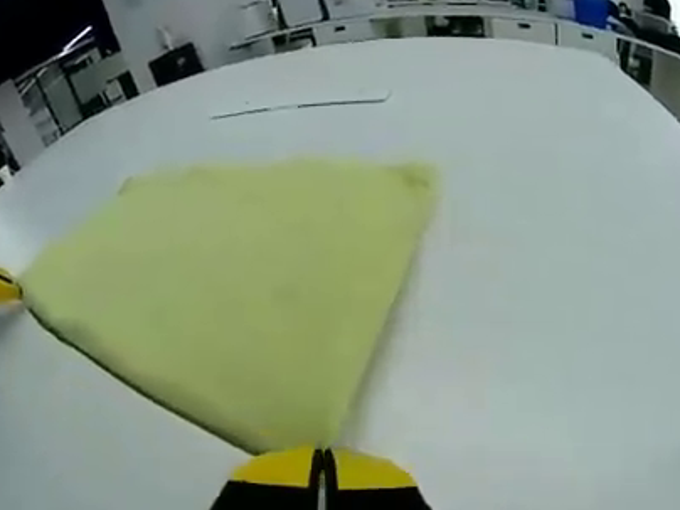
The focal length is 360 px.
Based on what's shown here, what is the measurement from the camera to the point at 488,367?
141 mm

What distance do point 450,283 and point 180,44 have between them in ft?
9.805

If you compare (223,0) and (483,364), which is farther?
(223,0)

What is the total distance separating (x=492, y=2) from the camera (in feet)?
12.203

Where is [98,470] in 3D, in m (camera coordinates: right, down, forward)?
(-0.121, 0.107, 0.124)

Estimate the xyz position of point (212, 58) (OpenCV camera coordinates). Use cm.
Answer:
(-97.2, -159.4, 239.0)

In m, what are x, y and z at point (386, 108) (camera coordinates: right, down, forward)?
(0.058, -0.178, 0.404)

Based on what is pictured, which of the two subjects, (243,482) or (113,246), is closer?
(243,482)

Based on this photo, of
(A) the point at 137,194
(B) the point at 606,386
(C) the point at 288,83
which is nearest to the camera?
(B) the point at 606,386

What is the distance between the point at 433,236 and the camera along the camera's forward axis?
0.694 ft

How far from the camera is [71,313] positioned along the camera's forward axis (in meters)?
0.220

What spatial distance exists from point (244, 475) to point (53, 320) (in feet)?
0.826

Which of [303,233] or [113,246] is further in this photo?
[113,246]

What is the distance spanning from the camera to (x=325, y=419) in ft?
0.419

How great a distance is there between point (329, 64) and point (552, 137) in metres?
0.544

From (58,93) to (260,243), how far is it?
683.7 cm

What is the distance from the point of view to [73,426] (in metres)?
0.145

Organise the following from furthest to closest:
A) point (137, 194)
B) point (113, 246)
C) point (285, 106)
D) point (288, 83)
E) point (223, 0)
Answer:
point (223, 0)
point (288, 83)
point (285, 106)
point (137, 194)
point (113, 246)

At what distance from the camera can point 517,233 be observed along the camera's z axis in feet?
0.658

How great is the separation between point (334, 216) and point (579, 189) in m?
0.190

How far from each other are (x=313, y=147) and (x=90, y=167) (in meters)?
0.525

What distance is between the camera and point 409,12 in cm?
196.8

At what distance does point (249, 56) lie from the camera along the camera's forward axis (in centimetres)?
263.3
